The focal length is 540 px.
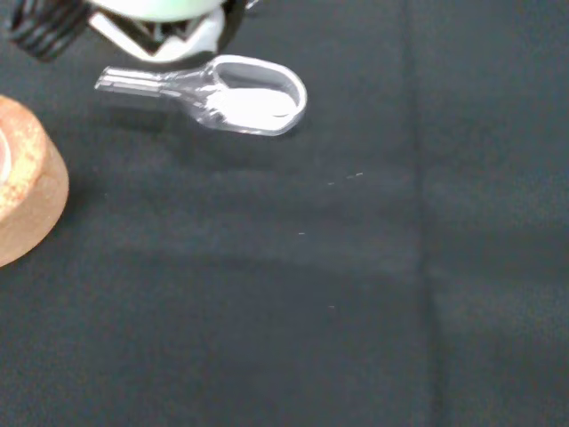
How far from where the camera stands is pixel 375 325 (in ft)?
0.731

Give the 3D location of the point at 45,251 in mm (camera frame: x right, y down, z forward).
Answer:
(-104, 16, 236)

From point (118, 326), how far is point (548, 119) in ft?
0.753

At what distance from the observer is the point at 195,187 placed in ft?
0.833

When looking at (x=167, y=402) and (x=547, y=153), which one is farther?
(x=547, y=153)

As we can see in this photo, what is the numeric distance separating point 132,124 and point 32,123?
50mm

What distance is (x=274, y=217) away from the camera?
24.7 cm

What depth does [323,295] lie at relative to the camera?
9.00 inches

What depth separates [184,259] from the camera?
0.235m

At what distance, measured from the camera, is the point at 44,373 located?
21.0 cm

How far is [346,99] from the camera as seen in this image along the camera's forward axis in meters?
0.283

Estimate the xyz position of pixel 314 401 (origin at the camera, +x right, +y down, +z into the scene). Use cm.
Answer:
(1.0, 7.1, 20.7)

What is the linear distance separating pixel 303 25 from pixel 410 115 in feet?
0.274

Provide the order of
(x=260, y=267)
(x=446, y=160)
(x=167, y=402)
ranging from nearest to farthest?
(x=167, y=402) → (x=260, y=267) → (x=446, y=160)

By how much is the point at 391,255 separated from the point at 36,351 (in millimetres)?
150

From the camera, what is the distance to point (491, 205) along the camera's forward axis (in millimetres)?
253

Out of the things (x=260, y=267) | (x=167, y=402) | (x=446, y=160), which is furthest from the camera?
(x=446, y=160)

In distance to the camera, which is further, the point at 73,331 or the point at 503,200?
the point at 503,200

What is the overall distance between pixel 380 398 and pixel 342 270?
0.178 feet

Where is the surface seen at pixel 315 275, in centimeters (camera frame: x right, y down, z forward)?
(1.2, 2.6, 23.3)

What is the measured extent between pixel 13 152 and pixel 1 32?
110mm

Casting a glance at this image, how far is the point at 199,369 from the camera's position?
0.696ft

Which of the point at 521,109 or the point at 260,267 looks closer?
the point at 260,267
